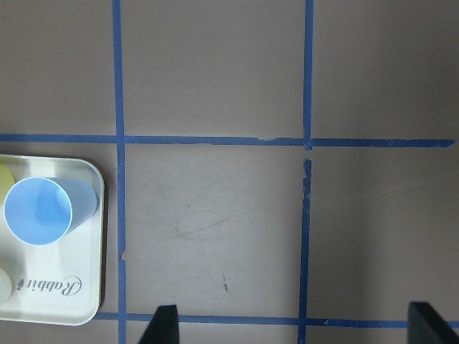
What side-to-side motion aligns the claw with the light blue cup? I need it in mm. That's 283 millimetres left.
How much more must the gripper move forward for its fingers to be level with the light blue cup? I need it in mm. About 305 millimetres, forward only.
